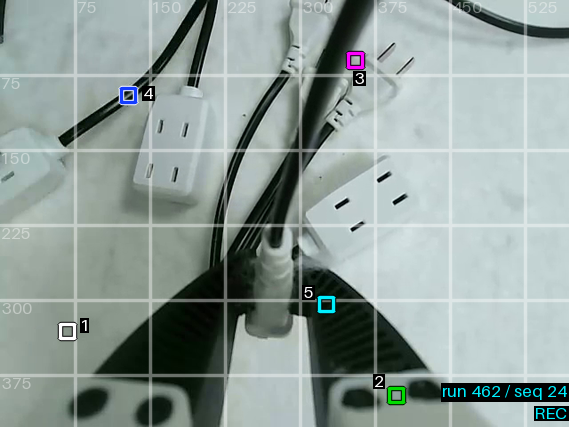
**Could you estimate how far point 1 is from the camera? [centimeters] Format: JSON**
{"value_cm": 18.8}

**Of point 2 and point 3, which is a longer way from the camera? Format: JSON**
{"value": "point 3"}

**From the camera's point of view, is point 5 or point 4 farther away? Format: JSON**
{"value": "point 4"}

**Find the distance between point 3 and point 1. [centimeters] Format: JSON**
{"value_cm": 19.4}

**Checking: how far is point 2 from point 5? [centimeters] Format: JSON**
{"value_cm": 3.8}

